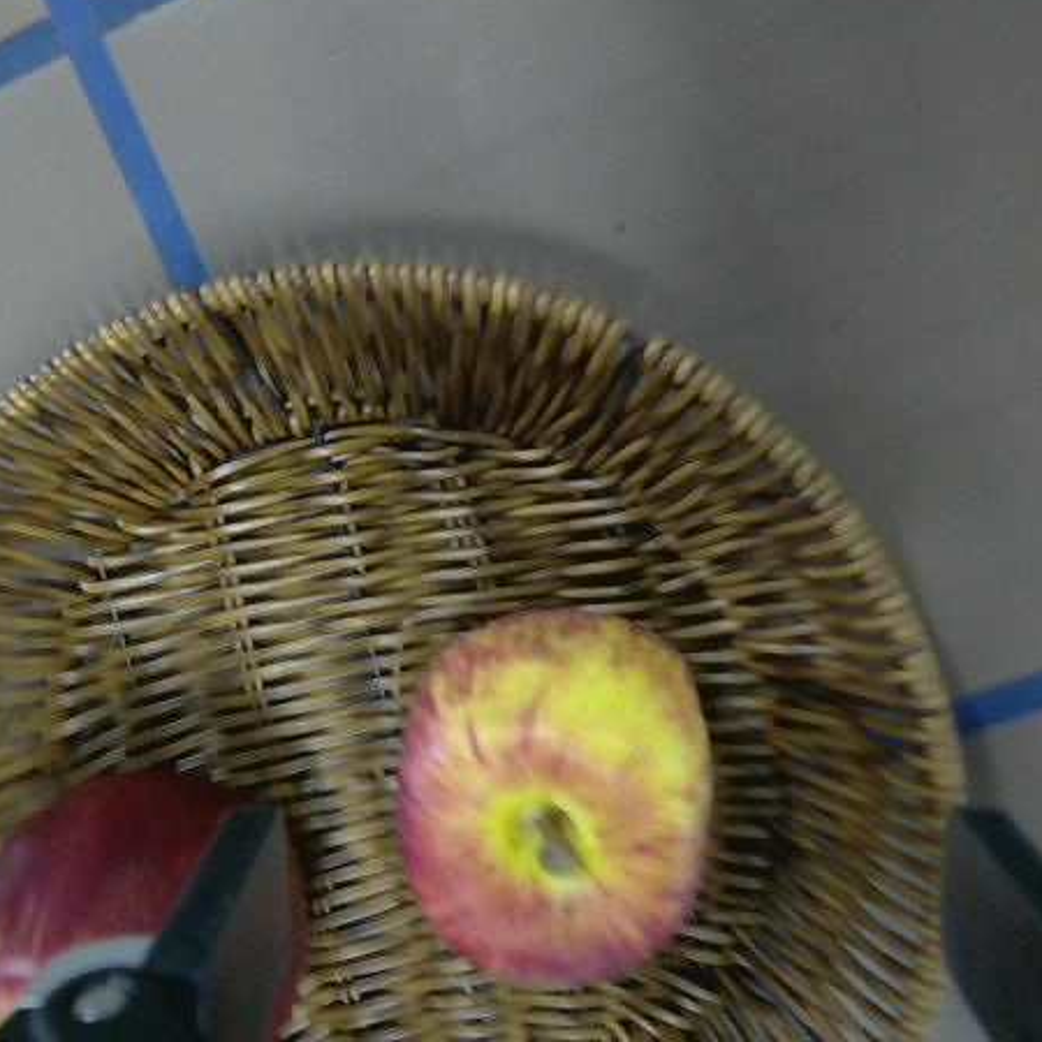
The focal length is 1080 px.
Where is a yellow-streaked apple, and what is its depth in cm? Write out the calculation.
Position in the image: (554, 793)
Opposite edges: (555, 612), (555, 987)
Size in the image = 987 - 612 = 375 px
Physical size: about 7.7 cm
Depth = focal length * physical size / size in the image = 1080 * 7.7 / 375 = 22.2 cm
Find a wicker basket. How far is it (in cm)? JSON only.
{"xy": [105, 510], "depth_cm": 26.8}
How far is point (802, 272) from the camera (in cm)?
24.7
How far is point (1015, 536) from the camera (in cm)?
25.4
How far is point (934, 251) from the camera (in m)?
0.244
